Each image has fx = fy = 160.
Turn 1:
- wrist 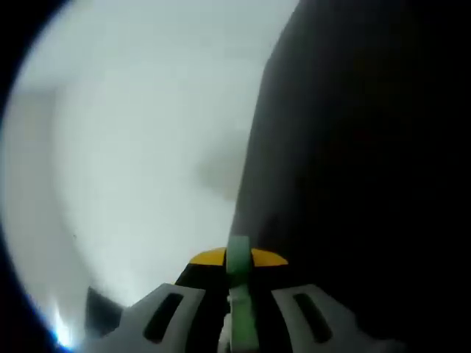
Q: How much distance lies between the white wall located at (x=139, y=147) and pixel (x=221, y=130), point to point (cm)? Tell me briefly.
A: They're about 39.9 cm apart.
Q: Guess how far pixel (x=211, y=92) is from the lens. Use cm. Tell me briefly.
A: The camera is 56.4 cm from pixel (x=211, y=92).
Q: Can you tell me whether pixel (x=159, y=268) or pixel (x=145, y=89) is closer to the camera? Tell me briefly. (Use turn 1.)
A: It's pixel (x=145, y=89).
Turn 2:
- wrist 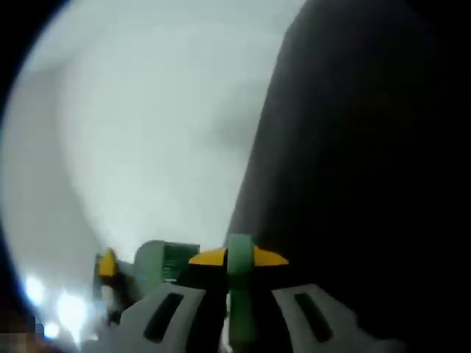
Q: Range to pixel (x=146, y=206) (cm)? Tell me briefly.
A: I'd estimate 90.2 cm.
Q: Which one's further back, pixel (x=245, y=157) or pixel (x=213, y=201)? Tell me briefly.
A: Looks like pixel (x=213, y=201).
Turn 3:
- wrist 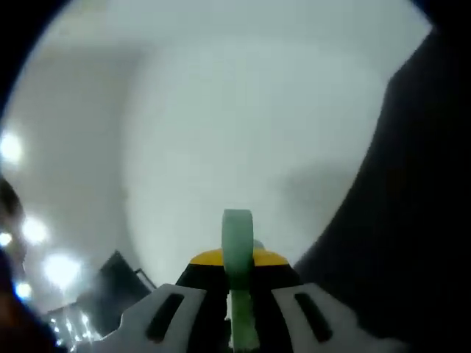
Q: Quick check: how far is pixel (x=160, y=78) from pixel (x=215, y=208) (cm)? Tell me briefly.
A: About 83.6 cm, straight-line.
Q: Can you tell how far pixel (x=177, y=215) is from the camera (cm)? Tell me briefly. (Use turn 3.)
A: It's about 89.9 cm away.
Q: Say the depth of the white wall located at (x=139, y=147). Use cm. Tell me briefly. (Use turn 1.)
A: Around 62.0 cm.
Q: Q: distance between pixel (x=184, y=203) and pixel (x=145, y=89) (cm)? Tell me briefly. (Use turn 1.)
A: About 58.0 cm apart.
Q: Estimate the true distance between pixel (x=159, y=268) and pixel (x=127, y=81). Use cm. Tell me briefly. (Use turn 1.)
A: Close to 118.5 cm.
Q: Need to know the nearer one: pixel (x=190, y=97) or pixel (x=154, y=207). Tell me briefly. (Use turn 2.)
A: I'd say pixel (x=190, y=97).
